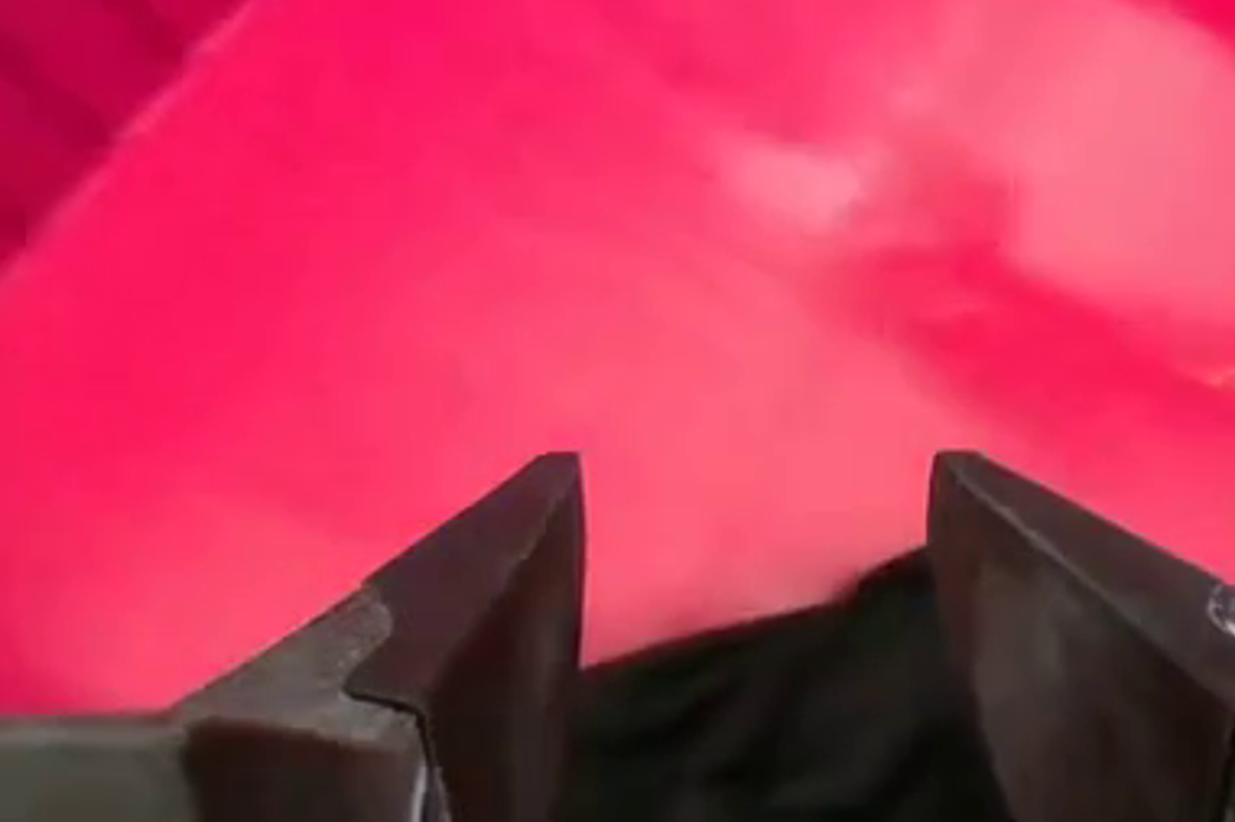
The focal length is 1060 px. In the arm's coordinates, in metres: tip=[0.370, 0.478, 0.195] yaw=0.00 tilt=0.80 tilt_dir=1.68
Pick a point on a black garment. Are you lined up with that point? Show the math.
Black garment: at (775, 719)
Where the gripper would land if it went straight down: (775, 666)
Gap right in the image: about 0.000 m
Gap up in the image: about -0.011 m
Image right, in the arm's axes = (cos(yaw), sin(yaw)) = (cos(0.00), sin(0.00)) = (1.000, 0.000)
Image up, in the arm's axes = (-sin(yaw), cos(yaw)) = (0.000, 1.000)
Move = gap right * image right + gap up * image up = 0.000 * (1.000, 0.000) + (-0.011) * (0.000, 1.000) = (0.000, -0.011) m
Target = tip + move = (0.370, 0.478) + (0.000, -0.011) = (0.370, 0.467) m
Distance to move = sqrt(0.000^2 + (-0.011)^2) = 0.011 m
Lined up (within 0.02 m)? 0.011 < 0.02, so yes
